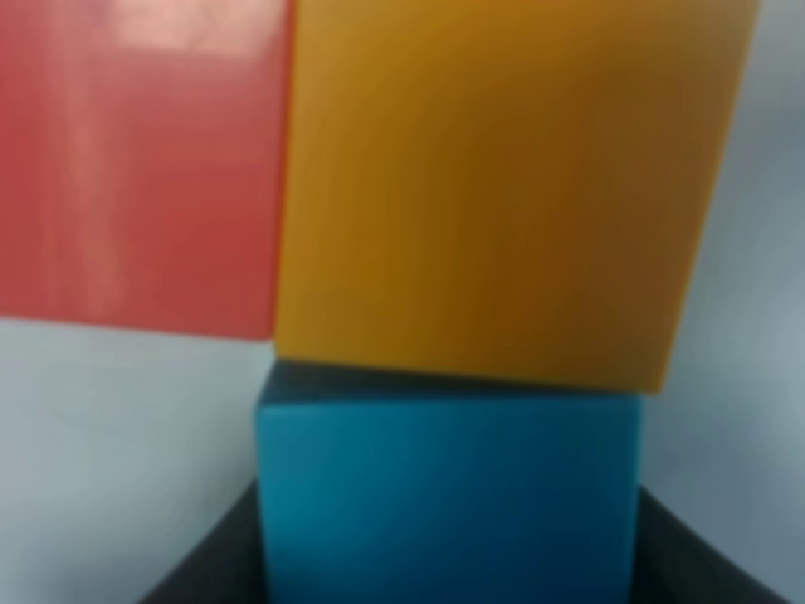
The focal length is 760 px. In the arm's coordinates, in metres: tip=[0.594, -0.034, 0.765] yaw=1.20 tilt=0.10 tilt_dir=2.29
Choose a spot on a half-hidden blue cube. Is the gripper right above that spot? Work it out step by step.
Half-hidden blue cube: pixel (411, 490)
Where the gripper would land: (421, 493)
Offset right in the image ≈ -0.003 m
Offset up in the image ≈ 0.014 m
Image right, in the arm's axes = (cos(yaw), sin(yaw)) = (cos(1.20), sin(1.20)) = (0.362, 0.932)
Image up, in the arm's axes = (-sin(yaw), cos(yaw)) = (-0.932, 0.362)
Move = offset right × image right + offset up × image up = -0.003 × (0.362, 0.932) + 0.014 × (-0.932, 0.362) = (-0.014, 0.002) m
New position = tip + move = (0.594, -0.034) + (-0.014, 0.002) = (0.580, -0.032) m
Length of the move = √((-0.014)² + 0.002²) = 0.014 m
Lined up (within 0.02 m)? 0.014 < 0.02, so yes
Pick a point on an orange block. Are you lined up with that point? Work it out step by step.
Orange block: pixel (505, 160)
Where the gripper would land: (421, 493)
Offset right in the image ≈ 0.006 m
Offset up in the image ≈ 0.055 m
Image right, in the arm's axes = (cos(yaw), sin(yaw)) = (cos(1.20), sin(1.20)) = (0.362, 0.932)
Image up, in the arm's axes = (-sin(yaw), cos(yaw)) = (-0.932, 0.362)
Move = offset right × image right + offset up × image up = 0.006 × (0.362, 0.932) + 0.055 × (-0.932, 0.362) = (-0.049, 0.026) m
New position = tip + move = (0.594, -0.034) + (-0.049, 0.026) = (0.545, -0.008) m
Length of the move = √((-0.049)² + 0.026²) = 0.055 m
Lined up (within 0.02 m)? 0.055 ≥ 0.02, so no
